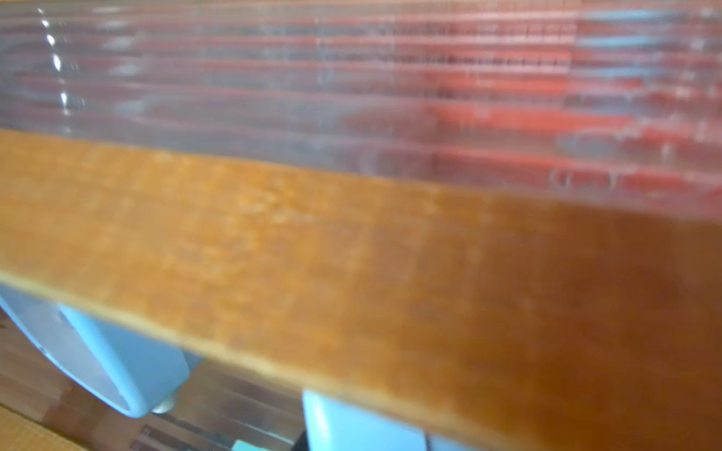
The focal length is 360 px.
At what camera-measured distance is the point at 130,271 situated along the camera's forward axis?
0.135 ft

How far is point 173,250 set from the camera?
1.61 inches

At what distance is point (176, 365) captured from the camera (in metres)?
0.166

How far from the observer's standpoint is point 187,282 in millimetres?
38

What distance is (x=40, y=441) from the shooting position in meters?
0.186

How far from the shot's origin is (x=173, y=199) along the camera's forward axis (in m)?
0.045

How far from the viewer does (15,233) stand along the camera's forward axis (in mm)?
50

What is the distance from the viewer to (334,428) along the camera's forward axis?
2.61 inches

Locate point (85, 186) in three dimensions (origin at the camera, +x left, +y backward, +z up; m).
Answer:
(0.034, -0.051, 0.005)

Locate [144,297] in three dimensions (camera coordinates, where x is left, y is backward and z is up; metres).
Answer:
(0.021, -0.039, -0.007)

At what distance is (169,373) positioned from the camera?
16.4 centimetres

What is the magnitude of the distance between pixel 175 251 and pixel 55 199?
0.023 m

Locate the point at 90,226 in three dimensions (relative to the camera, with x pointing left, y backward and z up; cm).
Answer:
(3.1, -4.7, 0.0)
